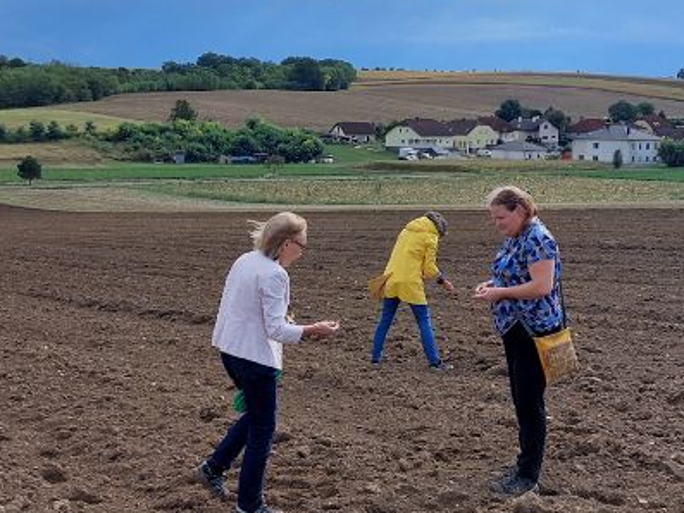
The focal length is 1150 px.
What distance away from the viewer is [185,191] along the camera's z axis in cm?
5377

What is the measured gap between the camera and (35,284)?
715 inches

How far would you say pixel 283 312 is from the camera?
6.01m

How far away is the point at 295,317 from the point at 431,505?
7.63 metres

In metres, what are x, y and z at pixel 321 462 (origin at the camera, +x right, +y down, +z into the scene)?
(-0.13, 1.35, 7.54)

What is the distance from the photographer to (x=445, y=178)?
212ft

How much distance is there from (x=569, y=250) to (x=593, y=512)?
586 inches

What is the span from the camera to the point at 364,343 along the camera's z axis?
11.9 metres

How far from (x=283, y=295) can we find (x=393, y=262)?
4654mm

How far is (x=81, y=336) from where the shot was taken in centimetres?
1281

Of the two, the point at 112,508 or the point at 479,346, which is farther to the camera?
the point at 479,346

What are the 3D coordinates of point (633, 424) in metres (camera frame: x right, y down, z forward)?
(2.08, 1.20, 8.18)

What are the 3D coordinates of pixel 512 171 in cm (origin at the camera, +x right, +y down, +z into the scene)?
(1054, -527, 7046)

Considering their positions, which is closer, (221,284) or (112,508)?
(112,508)

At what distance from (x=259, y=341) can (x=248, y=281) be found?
32 centimetres

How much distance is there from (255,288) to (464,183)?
5271cm

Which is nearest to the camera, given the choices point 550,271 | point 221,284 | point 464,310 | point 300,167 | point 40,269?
point 550,271

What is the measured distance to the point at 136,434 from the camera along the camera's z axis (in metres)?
8.35

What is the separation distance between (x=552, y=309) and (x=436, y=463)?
1589 mm

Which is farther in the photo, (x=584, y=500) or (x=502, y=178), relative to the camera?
(x=502, y=178)

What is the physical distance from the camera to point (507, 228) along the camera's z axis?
637cm

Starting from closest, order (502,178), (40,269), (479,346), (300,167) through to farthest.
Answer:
(479,346)
(40,269)
(502,178)
(300,167)

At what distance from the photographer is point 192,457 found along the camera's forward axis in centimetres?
777
